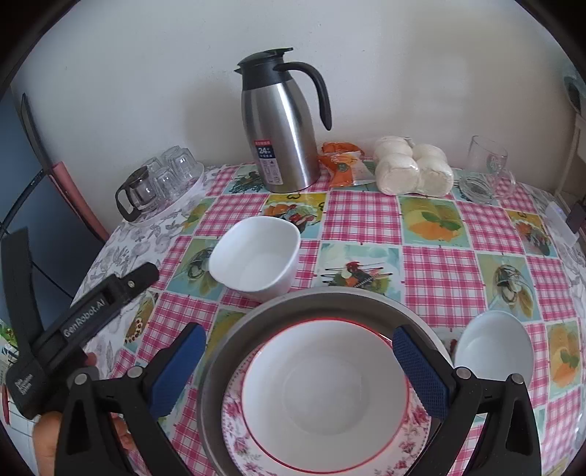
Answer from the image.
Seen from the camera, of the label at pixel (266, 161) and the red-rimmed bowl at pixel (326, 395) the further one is the label.
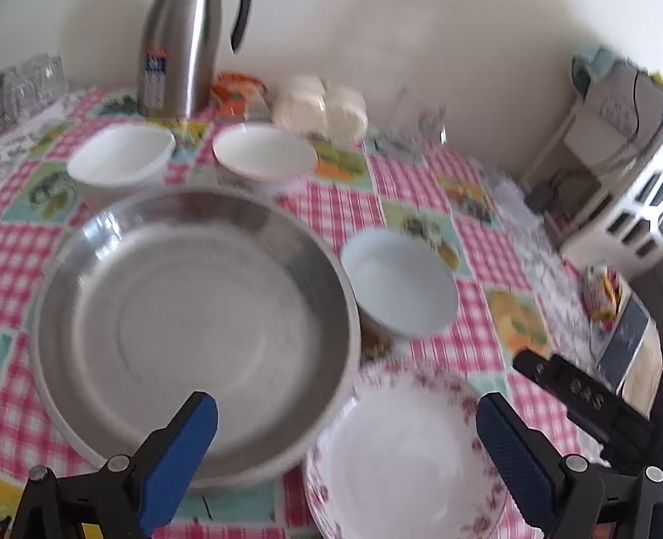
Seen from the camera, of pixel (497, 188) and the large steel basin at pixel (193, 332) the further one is pixel (497, 188).
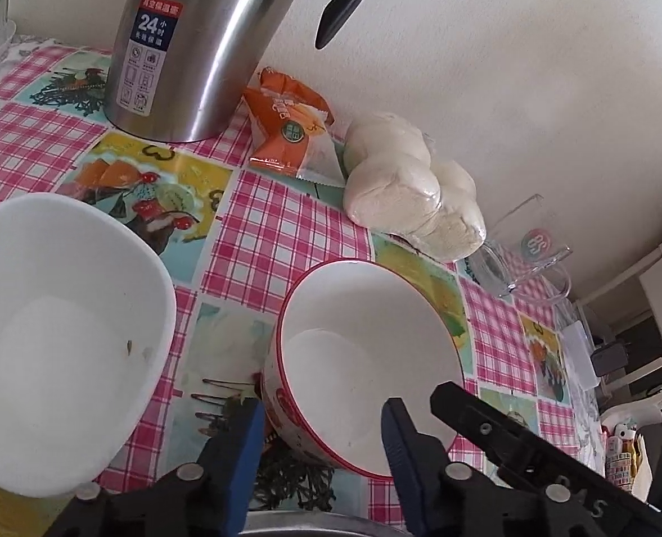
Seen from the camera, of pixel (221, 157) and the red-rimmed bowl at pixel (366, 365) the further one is pixel (221, 157).
